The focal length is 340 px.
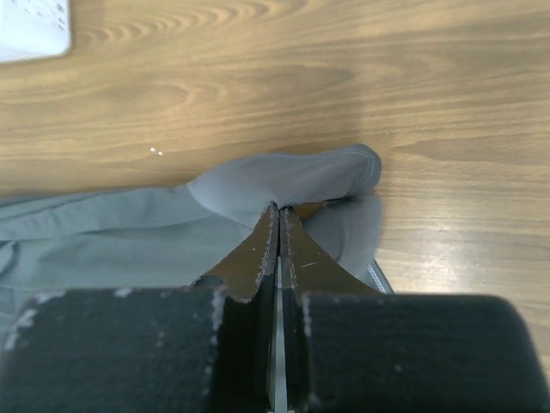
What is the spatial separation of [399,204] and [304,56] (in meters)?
0.148

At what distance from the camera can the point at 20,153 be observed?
0.402m

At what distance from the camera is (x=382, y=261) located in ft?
0.932

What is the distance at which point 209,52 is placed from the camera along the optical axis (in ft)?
1.042

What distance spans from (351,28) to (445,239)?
7.34 inches

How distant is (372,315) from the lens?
0.038 metres

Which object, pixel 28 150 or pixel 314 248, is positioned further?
pixel 28 150

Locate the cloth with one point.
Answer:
(293, 181)

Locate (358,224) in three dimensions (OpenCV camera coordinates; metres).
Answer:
(0.061, 0.019, 0.277)

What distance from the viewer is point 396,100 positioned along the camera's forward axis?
272mm

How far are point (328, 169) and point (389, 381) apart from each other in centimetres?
23.5

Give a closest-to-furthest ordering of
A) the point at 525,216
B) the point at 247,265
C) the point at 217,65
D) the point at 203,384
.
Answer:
1. the point at 203,384
2. the point at 247,265
3. the point at 525,216
4. the point at 217,65

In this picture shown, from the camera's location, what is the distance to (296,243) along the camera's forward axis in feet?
0.346

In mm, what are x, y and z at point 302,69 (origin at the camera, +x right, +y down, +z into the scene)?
(15, -113, 292)

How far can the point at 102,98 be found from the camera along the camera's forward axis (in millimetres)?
359

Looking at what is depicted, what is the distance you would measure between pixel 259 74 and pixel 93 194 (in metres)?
0.213

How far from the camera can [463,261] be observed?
26.5cm

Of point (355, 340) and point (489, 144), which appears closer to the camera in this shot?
point (355, 340)
